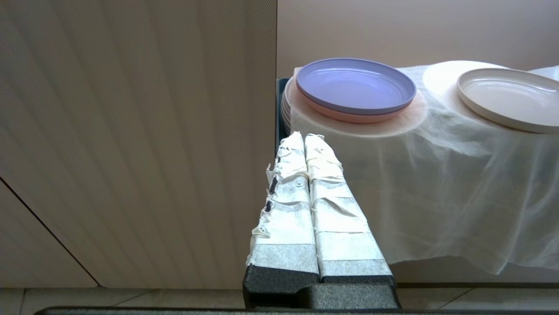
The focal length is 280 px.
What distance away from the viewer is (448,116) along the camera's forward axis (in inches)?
18.18

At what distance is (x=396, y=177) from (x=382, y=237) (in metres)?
0.114

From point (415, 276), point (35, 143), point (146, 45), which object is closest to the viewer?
point (146, 45)

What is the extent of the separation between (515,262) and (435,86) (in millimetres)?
367

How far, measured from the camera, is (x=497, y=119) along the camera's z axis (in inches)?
17.30

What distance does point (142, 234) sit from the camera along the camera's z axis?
0.517 meters

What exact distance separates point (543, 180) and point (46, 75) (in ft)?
2.300

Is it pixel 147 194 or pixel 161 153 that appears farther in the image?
pixel 147 194

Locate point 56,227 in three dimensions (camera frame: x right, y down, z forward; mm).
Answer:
(-408, 119, 516)

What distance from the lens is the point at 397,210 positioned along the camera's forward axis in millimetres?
459

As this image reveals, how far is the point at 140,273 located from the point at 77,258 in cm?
12.8

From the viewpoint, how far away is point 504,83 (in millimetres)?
542

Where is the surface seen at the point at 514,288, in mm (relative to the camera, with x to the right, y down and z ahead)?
(610, 328, 741)

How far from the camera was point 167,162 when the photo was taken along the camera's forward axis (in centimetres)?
39.5

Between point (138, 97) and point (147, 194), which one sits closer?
point (138, 97)

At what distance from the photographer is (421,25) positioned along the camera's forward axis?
0.619 metres

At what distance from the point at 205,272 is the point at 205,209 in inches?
8.89

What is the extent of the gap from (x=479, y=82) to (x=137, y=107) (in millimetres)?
595

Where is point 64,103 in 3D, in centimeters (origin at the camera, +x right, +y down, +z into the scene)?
(-25.4, -6.9, 33.4)

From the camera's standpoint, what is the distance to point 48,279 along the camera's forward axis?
0.666 m

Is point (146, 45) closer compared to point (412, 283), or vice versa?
point (146, 45)

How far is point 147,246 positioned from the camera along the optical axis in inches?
21.46

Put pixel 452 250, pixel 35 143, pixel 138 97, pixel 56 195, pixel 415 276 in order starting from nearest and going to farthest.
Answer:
pixel 138 97 < pixel 35 143 < pixel 56 195 < pixel 452 250 < pixel 415 276
